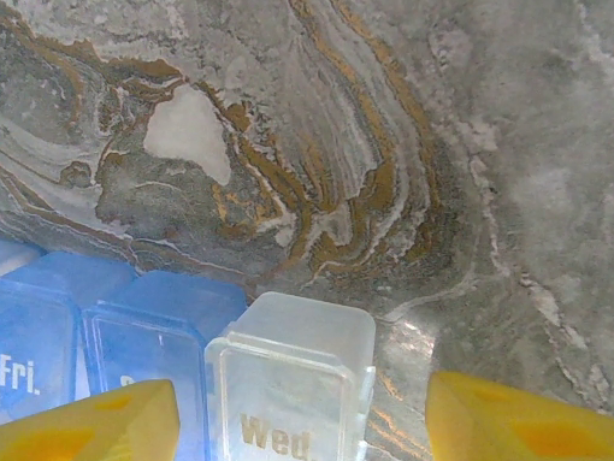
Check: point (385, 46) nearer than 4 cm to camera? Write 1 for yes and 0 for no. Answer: 0
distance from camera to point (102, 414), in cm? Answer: around 7.4 cm
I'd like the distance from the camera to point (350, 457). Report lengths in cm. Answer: around 8.3 cm
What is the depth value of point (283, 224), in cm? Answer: around 9.8 cm
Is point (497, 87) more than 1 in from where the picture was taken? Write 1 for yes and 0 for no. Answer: 1
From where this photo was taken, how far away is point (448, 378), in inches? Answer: around 3.4 in
